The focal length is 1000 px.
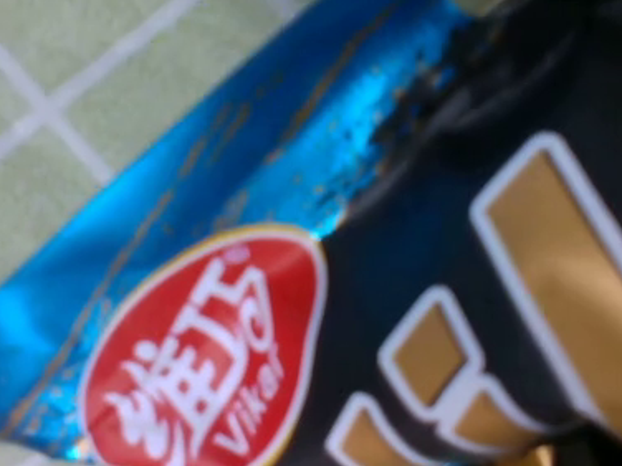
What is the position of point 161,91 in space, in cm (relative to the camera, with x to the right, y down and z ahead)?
(-2.6, -2.4, 17.0)

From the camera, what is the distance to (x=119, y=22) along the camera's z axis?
16.4cm

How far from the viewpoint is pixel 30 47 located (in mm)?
165

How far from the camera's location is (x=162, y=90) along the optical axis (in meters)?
0.170

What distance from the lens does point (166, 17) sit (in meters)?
0.165

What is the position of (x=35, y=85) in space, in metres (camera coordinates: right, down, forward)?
(-0.047, -0.025, 0.167)

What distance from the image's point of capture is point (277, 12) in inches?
6.56

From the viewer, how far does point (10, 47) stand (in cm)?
16.4

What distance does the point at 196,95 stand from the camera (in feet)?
0.563

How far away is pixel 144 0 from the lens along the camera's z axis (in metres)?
0.163

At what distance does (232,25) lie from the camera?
0.167m
